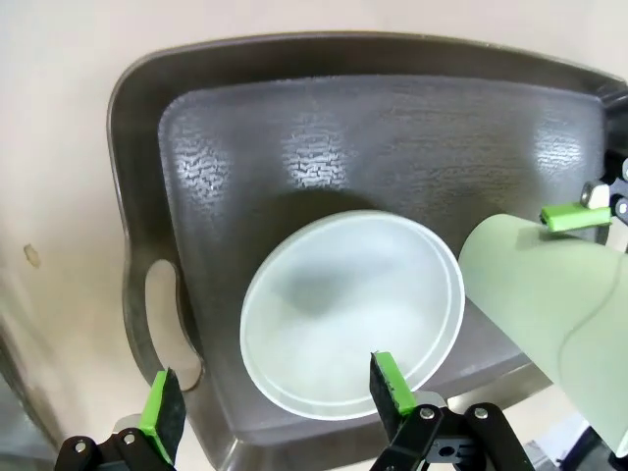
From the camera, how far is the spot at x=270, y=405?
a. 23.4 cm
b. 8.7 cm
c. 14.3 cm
a. 23.4 cm
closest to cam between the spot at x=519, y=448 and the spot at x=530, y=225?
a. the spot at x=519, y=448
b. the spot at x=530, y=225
a. the spot at x=519, y=448
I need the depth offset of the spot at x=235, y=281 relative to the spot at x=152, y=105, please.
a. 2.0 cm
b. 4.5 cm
b. 4.5 cm
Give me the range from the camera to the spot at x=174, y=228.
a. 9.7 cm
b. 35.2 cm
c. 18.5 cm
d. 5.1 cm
c. 18.5 cm
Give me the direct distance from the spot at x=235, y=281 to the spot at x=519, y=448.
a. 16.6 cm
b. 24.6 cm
a. 16.6 cm
